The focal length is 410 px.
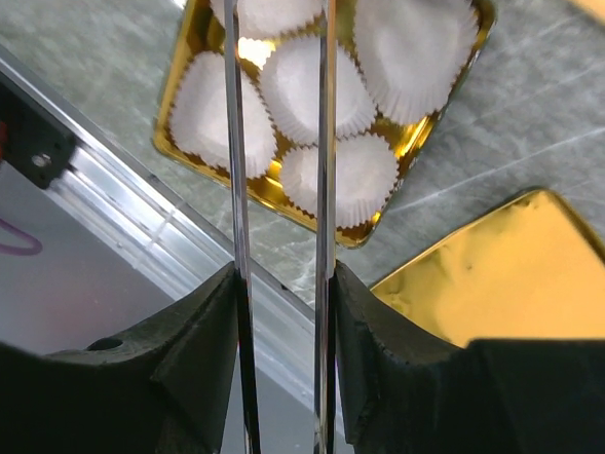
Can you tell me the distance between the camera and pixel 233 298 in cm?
13.0

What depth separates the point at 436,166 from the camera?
0.983ft

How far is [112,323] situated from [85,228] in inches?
4.53

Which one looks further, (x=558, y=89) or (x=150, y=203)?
(x=150, y=203)

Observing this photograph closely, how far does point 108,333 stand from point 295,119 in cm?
33.7

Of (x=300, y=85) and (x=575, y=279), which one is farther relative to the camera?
(x=575, y=279)

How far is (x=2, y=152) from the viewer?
1.224 ft

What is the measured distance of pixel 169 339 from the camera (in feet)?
0.261

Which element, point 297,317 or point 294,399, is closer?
point 297,317

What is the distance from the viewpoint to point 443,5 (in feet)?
0.778

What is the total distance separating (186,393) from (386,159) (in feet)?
0.737

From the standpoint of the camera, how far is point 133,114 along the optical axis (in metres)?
0.338

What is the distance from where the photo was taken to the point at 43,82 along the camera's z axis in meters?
0.345

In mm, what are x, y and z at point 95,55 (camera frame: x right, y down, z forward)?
(-169, -140, 324)

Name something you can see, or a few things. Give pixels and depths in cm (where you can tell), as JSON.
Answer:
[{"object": "white paper cups", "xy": [308, 84], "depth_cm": 27.8}, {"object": "tweezers", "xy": [324, 130]}]

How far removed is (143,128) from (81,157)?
7.5 centimetres

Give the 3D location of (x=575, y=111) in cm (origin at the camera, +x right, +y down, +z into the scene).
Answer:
(18.0, -7.6, 26.4)

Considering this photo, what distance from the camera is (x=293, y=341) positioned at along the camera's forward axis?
0.402 m
